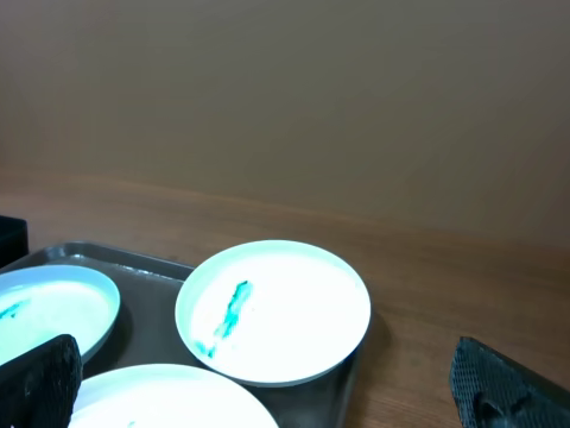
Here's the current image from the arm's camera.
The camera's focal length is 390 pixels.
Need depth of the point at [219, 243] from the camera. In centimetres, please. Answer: Estimated at 53.4 cm.
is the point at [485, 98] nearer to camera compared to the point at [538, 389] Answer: no
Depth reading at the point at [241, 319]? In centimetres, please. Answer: Close to 37.3 cm.
